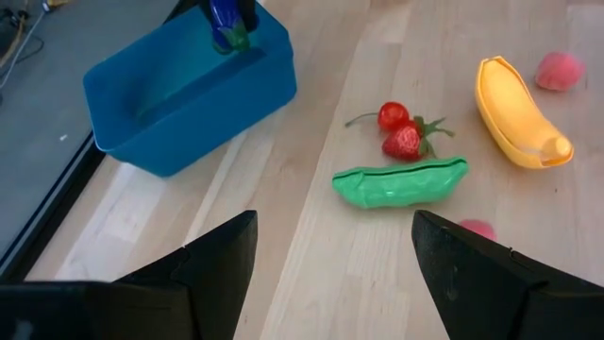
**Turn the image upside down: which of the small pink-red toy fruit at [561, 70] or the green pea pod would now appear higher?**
the green pea pod

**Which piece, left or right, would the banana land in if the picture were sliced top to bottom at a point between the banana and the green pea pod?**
right

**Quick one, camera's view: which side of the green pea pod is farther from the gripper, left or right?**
right

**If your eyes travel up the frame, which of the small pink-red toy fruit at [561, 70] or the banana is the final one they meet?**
the small pink-red toy fruit

